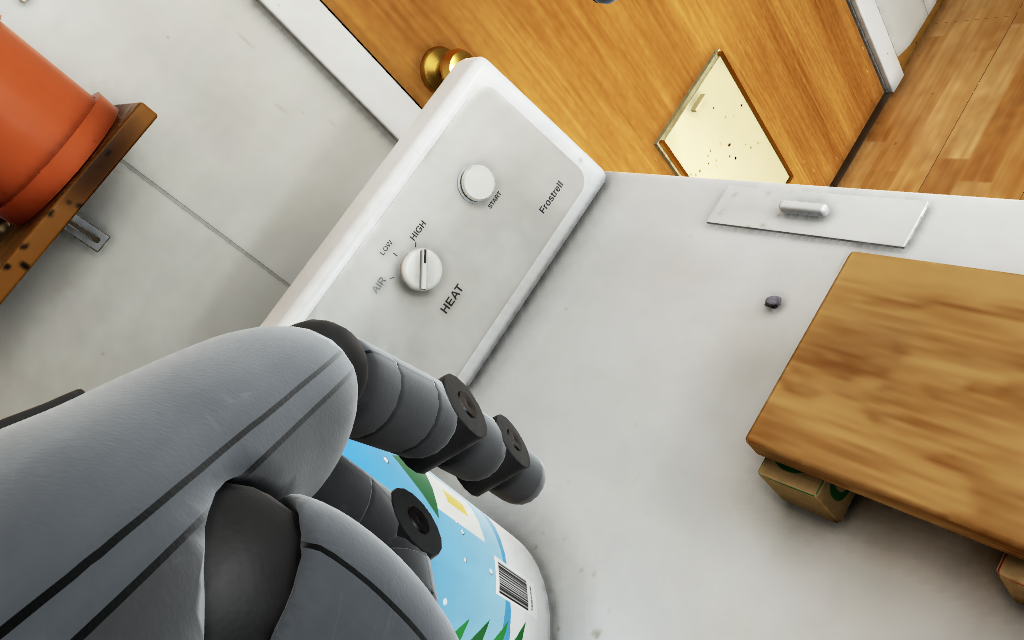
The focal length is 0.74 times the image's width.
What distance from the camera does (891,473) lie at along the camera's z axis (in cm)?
38.4

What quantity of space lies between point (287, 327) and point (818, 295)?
1.606 feet

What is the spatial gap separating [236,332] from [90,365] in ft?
3.017

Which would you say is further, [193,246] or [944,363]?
[193,246]

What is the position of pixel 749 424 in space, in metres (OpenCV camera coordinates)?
(0.161, 0.071, 0.519)

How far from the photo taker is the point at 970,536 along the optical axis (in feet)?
1.178

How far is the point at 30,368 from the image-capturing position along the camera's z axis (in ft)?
2.872

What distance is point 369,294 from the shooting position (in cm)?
67.4

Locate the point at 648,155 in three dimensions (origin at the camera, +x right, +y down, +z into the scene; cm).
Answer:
(25.0, -30.1, 139.9)

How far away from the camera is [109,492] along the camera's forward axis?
0.070 m

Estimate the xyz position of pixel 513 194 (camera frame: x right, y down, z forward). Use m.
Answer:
(0.001, -0.119, 0.728)

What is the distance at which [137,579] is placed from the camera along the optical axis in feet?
0.218

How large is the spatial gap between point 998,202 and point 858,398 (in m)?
0.194

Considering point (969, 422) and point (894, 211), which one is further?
point (894, 211)

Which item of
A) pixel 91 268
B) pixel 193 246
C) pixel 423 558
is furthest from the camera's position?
pixel 193 246

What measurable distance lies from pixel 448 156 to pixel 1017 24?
164.6 centimetres

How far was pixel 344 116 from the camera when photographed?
1.038m

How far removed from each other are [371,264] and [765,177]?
115.5 cm

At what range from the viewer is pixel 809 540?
0.451m

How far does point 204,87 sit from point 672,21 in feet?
2.733

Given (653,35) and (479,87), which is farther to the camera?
(653,35)

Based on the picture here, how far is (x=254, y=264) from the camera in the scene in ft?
3.298

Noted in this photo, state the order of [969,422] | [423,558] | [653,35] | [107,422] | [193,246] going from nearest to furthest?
[107,422] → [423,558] → [969,422] → [193,246] → [653,35]
